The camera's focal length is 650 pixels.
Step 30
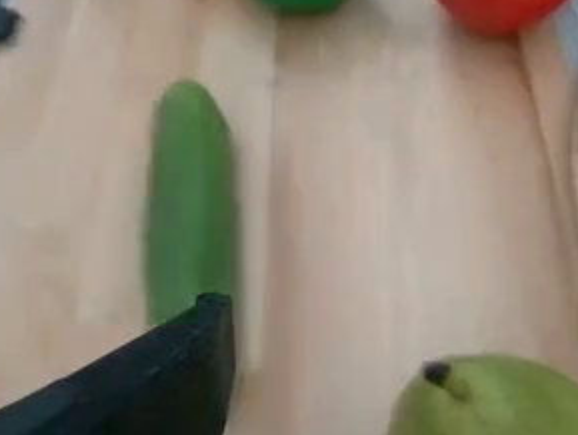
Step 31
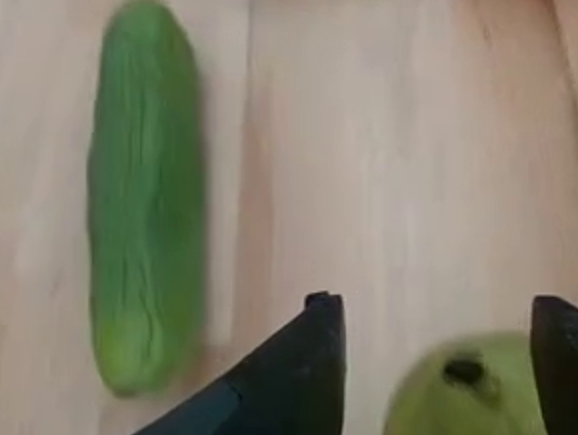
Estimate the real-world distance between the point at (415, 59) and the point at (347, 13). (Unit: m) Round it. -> about 0.04 metres
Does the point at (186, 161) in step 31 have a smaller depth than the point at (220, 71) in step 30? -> yes
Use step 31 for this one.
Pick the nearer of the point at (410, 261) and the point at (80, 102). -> the point at (410, 261)
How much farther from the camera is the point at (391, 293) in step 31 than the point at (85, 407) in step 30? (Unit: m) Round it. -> 0.16 metres
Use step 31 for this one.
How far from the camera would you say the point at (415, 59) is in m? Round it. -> about 0.28 metres
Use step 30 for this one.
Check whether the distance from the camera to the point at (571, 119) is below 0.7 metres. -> yes
